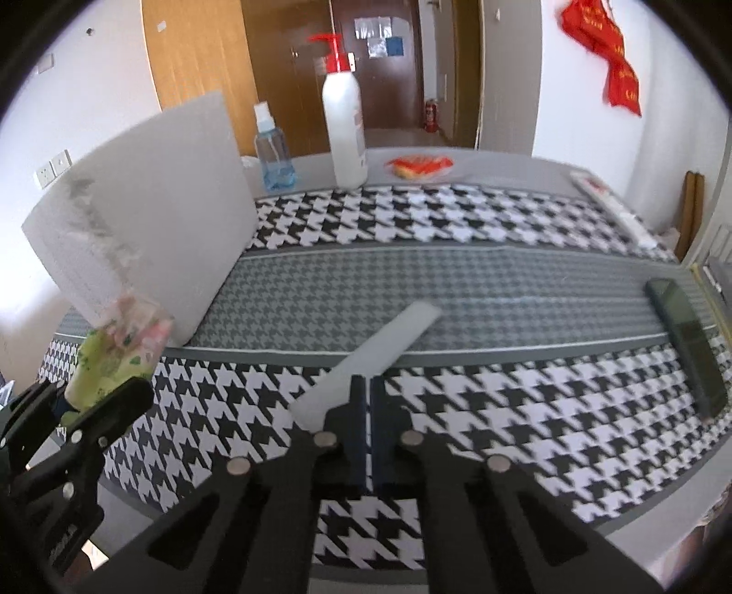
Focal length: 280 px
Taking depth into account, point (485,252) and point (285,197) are 25 cm apart.
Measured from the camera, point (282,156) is 32 cm away.
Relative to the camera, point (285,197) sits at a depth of 33 cm.
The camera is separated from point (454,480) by 6 cm.
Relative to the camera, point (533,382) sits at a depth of 15 cm.
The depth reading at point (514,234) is 24 cm.
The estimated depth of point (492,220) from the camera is 26 cm.
